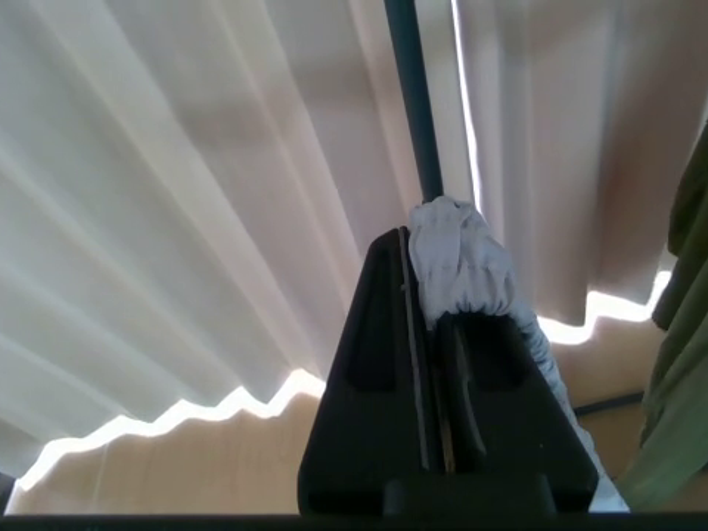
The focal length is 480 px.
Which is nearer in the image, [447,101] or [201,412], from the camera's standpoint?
[447,101]

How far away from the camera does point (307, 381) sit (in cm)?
116.3

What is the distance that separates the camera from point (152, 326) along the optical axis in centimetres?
93.3

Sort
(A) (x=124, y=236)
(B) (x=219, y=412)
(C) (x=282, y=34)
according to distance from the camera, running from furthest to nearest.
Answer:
(B) (x=219, y=412) > (A) (x=124, y=236) > (C) (x=282, y=34)

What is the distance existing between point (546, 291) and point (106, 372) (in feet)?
3.097

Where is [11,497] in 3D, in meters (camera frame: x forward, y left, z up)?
(1.326, 0.920, -0.626)

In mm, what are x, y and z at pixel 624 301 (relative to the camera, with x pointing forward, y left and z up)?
(1048, -610, -82)

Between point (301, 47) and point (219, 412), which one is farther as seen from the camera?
point (219, 412)

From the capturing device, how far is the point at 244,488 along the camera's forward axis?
45.53 inches

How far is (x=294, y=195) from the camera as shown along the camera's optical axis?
0.707m

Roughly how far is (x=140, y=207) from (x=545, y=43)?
0.581 m

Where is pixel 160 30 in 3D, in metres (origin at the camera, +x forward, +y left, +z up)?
(0.522, 0.207, 0.252)

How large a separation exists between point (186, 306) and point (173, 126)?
15.30 inches

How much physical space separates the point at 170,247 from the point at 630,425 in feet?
3.192

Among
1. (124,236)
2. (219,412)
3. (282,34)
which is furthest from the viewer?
(219,412)

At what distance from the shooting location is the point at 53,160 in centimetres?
63.7

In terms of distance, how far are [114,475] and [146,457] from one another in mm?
95

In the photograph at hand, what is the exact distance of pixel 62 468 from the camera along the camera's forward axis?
4.390 feet

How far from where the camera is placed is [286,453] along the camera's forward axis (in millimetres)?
1179

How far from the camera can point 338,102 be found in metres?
0.604

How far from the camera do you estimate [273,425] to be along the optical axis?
1.230m

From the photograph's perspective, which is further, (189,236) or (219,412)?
(219,412)

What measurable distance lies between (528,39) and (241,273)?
0.563 meters
